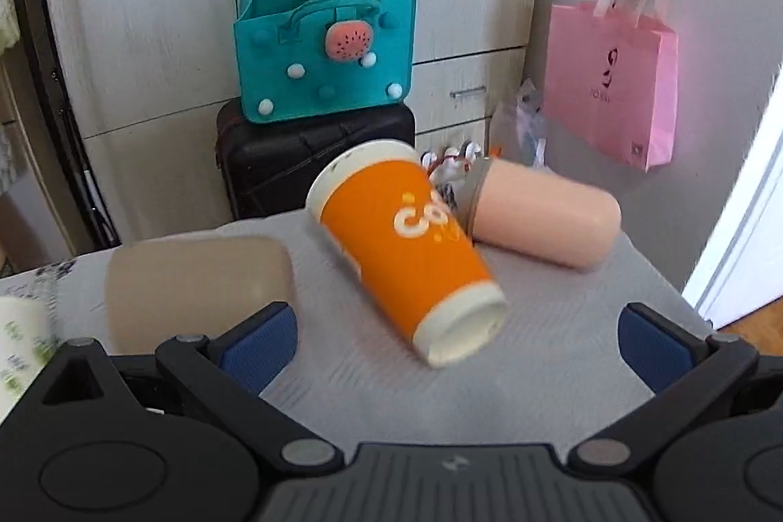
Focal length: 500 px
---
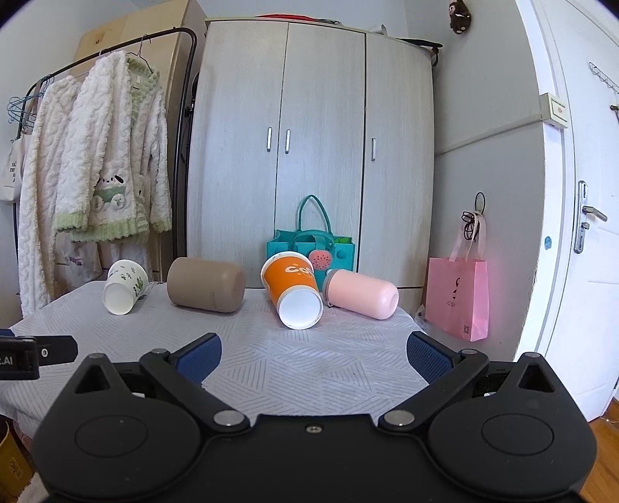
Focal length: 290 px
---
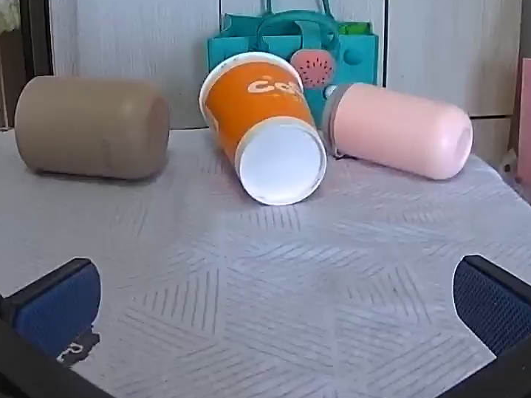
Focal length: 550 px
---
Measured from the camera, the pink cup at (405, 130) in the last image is 0.40 metres away.
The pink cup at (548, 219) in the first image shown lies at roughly 0.34 metres from the camera.
